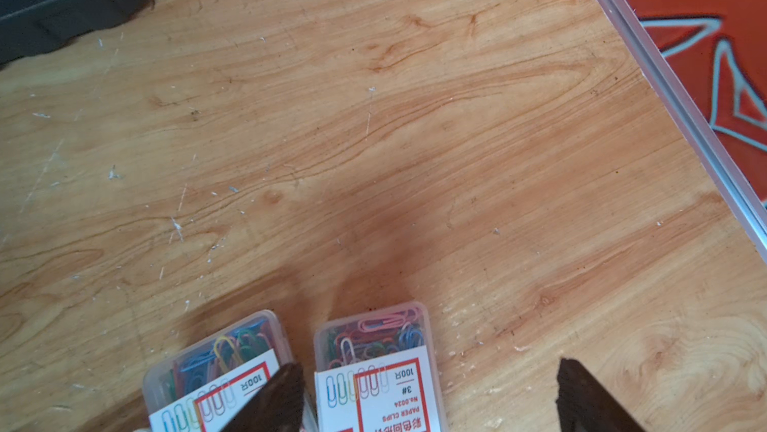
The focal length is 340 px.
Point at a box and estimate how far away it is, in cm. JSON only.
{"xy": [376, 378], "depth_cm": 14.6}
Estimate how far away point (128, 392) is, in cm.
15.4
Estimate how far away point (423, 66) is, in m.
0.223
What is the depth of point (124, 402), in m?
0.153
